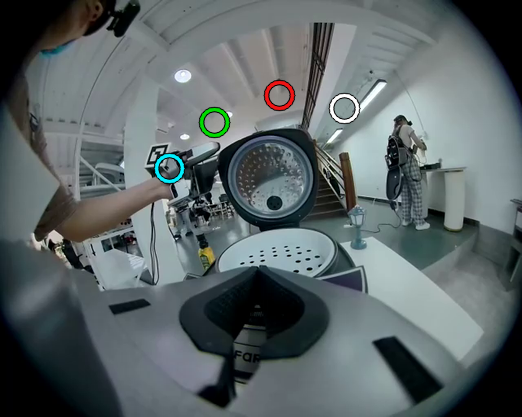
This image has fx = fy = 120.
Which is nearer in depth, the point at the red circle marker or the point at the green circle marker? the point at the red circle marker
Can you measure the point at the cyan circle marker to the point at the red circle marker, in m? 8.07 m
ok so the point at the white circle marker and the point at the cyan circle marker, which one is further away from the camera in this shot the point at the white circle marker
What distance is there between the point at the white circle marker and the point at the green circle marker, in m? 6.99 m
